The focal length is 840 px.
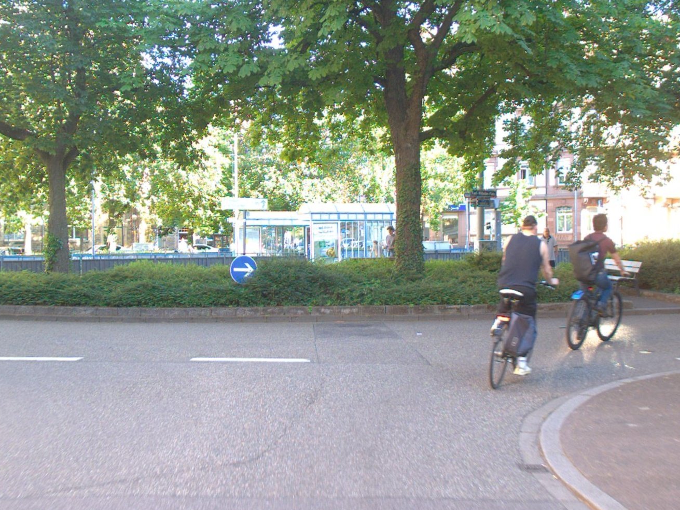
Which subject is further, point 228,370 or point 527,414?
point 228,370

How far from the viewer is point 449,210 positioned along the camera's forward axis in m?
73.6

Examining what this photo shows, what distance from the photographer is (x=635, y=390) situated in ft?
27.5

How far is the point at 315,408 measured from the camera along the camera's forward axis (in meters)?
7.54

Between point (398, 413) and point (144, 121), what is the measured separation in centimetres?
1486

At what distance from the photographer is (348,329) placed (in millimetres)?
14502

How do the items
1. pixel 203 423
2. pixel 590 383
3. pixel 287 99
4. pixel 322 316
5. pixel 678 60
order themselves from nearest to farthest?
pixel 203 423 → pixel 590 383 → pixel 322 316 → pixel 678 60 → pixel 287 99

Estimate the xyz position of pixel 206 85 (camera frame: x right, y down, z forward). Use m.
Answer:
(-3.43, -4.12, 21.23)

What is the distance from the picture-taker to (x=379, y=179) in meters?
54.9

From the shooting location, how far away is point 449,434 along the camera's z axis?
6.72 m

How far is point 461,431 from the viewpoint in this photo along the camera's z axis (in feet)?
22.5

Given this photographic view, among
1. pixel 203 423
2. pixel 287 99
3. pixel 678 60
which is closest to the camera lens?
pixel 203 423

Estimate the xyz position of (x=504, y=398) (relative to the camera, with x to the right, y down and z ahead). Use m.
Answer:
(1.56, 1.30, 8.10)

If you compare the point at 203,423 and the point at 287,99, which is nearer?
the point at 203,423

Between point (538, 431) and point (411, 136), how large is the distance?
44.1 ft

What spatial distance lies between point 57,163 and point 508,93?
1180 centimetres

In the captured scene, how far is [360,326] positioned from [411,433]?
321 inches

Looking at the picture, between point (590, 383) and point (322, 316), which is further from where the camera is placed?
point (322, 316)

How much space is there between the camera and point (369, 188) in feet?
195

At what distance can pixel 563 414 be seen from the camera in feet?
24.4

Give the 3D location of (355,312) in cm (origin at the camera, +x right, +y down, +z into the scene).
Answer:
(31, 111, 1699)

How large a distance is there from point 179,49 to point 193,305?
6149 mm

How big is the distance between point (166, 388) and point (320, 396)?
165cm
